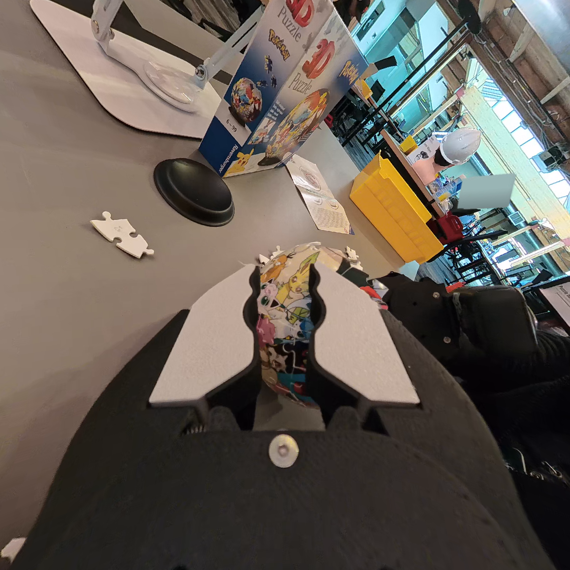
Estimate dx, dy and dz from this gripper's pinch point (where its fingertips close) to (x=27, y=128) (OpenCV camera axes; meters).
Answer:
(-0.197, -0.109, 0.040)

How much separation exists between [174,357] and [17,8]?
394 mm

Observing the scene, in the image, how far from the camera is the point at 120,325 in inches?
6.38

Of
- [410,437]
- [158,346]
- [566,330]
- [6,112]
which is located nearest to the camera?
[410,437]

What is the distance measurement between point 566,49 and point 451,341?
4796 millimetres

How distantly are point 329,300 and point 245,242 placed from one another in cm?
20.8

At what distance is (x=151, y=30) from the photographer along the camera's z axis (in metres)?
0.376

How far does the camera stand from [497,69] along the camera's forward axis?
4.827 meters

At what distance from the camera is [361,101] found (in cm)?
363.2

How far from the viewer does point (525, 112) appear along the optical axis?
193.20 inches

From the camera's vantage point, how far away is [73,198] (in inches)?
7.11

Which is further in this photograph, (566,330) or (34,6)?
(566,330)

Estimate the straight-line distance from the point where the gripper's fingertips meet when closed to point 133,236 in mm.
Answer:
140

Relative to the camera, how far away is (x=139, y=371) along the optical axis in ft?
0.227

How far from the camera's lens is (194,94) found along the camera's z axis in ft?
1.147

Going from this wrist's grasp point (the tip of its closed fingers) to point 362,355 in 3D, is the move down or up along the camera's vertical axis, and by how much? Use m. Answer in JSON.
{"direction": "down", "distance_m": 0.032}

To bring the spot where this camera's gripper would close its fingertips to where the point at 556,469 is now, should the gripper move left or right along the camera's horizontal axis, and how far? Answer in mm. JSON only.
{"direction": "right", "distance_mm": 264}

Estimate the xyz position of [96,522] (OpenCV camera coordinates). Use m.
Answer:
(-0.032, 0.040, 0.040)

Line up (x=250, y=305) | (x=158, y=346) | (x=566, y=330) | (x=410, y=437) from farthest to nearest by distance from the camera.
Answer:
(x=566, y=330)
(x=250, y=305)
(x=158, y=346)
(x=410, y=437)

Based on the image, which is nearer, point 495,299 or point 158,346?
point 158,346

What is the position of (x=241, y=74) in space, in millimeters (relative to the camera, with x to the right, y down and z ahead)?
(-44, -215, 245)

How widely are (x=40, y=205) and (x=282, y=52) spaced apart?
24.0 cm

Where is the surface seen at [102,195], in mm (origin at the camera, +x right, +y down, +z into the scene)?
(-150, -74, 197)

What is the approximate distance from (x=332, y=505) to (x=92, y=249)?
207 mm

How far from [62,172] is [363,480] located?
0.264 m

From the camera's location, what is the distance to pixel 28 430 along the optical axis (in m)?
0.116
